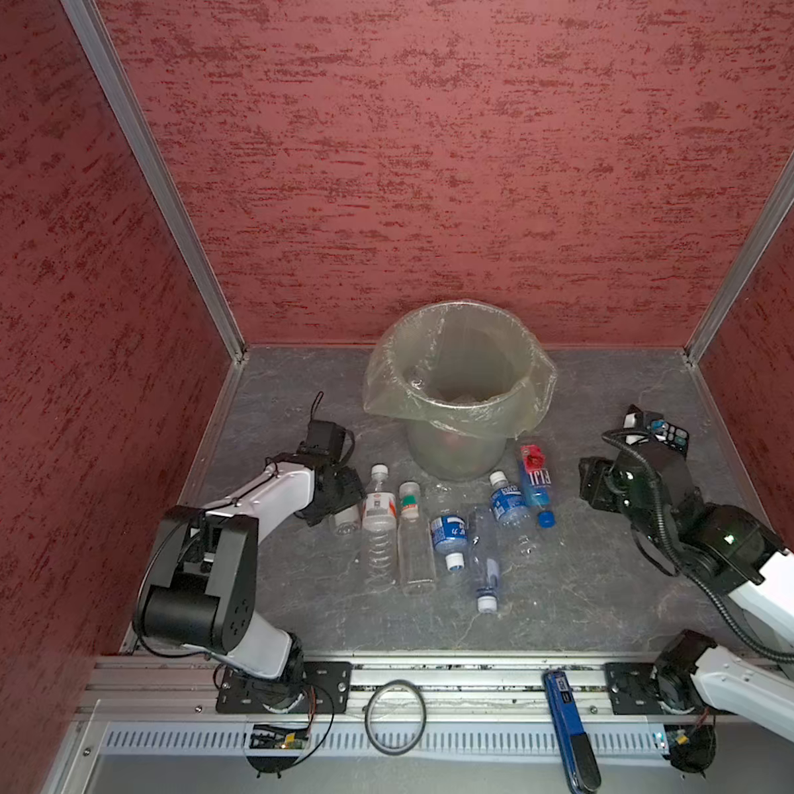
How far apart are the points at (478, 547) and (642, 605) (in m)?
0.301
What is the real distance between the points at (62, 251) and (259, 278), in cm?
43.6
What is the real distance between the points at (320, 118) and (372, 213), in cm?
19.2
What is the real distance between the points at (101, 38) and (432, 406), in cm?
76.2
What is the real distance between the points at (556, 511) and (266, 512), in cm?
59.7
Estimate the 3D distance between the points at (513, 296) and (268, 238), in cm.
56.1
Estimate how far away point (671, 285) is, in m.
1.114
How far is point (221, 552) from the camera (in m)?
0.464
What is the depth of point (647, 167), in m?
0.898
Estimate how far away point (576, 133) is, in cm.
84.9
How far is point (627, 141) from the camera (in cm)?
86.2
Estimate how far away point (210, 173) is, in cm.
92.0
